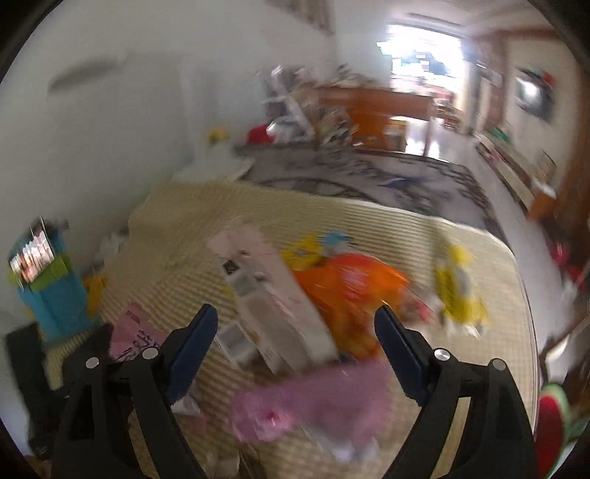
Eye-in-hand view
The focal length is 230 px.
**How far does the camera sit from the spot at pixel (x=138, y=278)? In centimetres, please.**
Approximately 32.7 centimeters.

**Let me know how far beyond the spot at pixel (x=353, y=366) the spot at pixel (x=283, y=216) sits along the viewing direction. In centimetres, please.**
Approximately 25.1 centimeters.

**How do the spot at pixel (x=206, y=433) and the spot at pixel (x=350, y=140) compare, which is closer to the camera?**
The spot at pixel (x=206, y=433).

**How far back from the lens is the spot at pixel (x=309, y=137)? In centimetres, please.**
Approximately 105.7 centimeters.

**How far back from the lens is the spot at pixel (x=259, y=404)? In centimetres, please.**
Approximately 14.3 centimeters.

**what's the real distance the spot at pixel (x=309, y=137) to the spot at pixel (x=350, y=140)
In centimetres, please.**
Approximately 44.1 centimeters.

